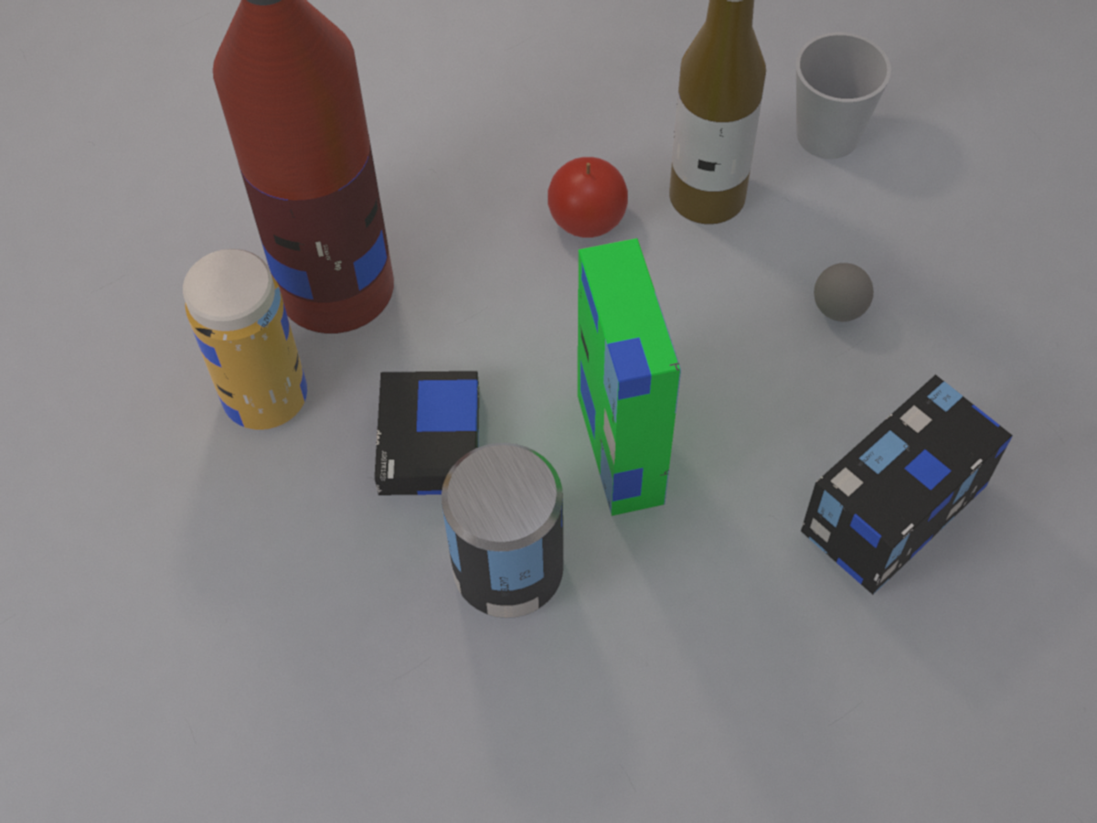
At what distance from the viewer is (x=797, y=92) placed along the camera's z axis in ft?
3.688

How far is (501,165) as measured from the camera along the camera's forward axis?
116.2cm

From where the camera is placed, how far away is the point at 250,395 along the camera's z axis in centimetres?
99.4

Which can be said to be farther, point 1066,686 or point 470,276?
point 470,276

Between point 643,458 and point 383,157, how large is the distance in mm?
377

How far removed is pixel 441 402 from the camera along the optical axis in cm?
101.9

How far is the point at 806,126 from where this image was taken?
113.9 cm

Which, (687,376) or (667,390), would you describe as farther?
(687,376)

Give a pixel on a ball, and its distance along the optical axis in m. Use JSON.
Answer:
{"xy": [844, 292], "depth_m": 1.048}

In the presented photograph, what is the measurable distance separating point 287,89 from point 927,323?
49.7 centimetres

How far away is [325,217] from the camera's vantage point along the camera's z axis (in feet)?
3.176

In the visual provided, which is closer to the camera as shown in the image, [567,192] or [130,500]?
[130,500]

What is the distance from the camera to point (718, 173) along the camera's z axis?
3.534 ft

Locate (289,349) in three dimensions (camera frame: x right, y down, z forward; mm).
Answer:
(-174, -42, 987)

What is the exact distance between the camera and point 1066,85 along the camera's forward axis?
1.198 m

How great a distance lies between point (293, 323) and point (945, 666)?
52.0cm

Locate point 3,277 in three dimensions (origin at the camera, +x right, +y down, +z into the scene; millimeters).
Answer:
(-413, -101, 1112)

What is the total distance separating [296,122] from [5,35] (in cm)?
49.1
